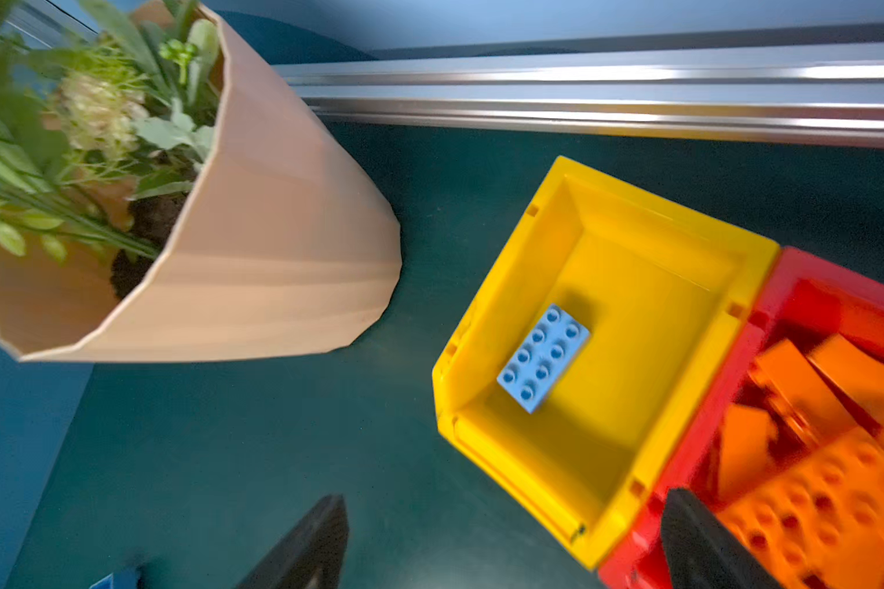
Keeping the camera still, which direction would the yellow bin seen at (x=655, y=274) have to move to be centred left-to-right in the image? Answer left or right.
Left
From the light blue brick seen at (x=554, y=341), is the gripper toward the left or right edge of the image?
Left
